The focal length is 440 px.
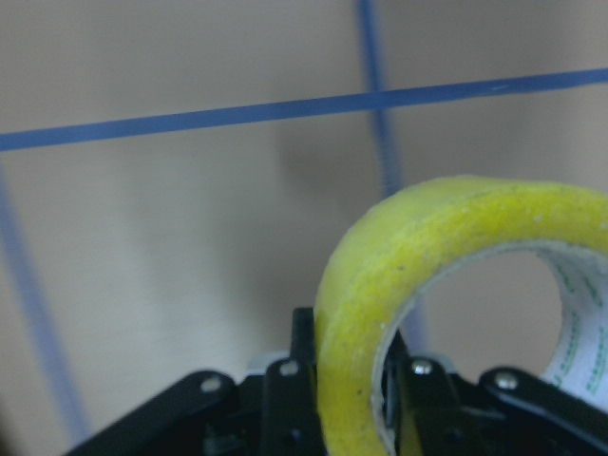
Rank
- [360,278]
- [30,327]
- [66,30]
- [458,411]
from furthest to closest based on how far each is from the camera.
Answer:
[30,327], [66,30], [360,278], [458,411]

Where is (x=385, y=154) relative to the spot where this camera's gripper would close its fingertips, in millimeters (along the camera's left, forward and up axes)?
(-35, 125, 85)

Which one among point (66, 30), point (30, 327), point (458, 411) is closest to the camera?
point (458, 411)

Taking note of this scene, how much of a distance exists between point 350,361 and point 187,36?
0.725 feet

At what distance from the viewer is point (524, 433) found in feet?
0.317

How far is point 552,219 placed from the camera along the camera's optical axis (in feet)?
0.374

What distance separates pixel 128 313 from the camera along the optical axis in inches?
11.78

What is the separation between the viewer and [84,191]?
10.96 inches

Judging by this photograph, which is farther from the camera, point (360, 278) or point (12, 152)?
point (12, 152)

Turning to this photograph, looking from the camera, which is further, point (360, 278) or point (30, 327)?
point (30, 327)

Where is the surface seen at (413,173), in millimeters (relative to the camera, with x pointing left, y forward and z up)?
(-66, 288, 34)

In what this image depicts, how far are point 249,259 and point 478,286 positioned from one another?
15.8 cm

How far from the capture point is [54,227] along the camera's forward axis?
283 millimetres

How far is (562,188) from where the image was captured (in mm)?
115

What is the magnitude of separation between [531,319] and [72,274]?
0.315 metres

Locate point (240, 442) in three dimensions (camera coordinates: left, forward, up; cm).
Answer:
(1.7, 10.5, -5.1)

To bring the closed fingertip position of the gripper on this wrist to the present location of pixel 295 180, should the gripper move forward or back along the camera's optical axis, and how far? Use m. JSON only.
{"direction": "forward", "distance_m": 0.127}

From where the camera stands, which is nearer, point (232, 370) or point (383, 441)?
point (383, 441)

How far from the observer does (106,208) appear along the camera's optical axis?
283 mm

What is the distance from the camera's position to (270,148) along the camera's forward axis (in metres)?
0.280

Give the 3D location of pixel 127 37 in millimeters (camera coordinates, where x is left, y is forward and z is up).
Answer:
(107, 259, 110)

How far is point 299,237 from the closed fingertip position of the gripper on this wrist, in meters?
0.140

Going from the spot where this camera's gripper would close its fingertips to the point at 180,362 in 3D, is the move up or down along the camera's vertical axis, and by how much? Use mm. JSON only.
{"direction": "down", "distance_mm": 56}

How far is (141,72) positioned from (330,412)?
0.747 feet

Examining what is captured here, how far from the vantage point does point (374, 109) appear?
27.7 cm

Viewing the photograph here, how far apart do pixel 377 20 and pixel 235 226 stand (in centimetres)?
15.4
